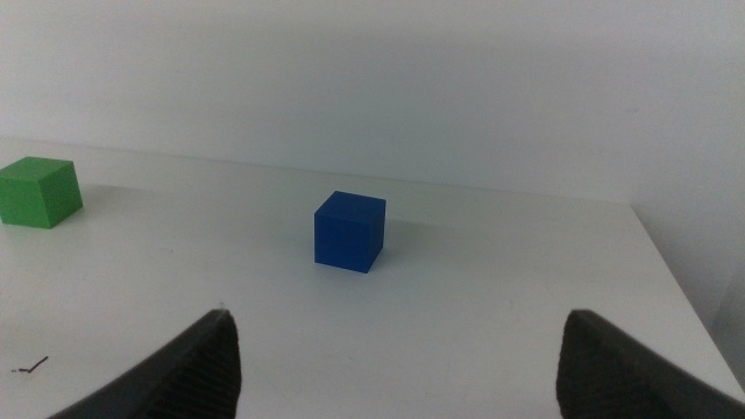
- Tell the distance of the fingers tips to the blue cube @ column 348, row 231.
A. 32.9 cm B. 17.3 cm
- A.
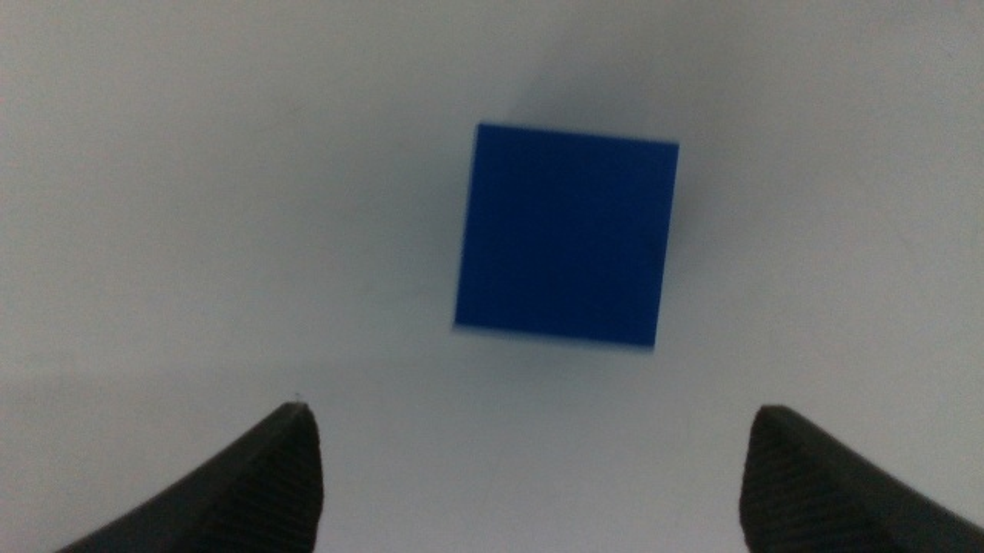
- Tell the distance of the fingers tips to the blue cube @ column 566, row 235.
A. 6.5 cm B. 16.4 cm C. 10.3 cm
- A.
